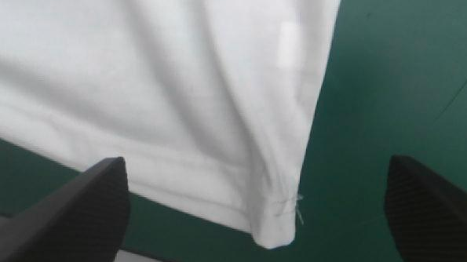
The distance from the fingertips to the T-shirt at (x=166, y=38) is 8.9 centimeters.
